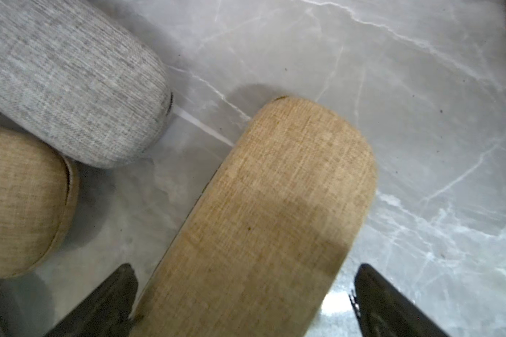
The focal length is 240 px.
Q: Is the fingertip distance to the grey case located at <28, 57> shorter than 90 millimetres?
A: No
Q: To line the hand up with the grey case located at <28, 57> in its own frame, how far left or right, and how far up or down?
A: 89 millimetres left and 72 millimetres up
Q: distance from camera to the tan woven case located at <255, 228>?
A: 92 millimetres
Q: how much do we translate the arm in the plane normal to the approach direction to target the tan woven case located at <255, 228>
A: 4 millimetres right and 19 millimetres up
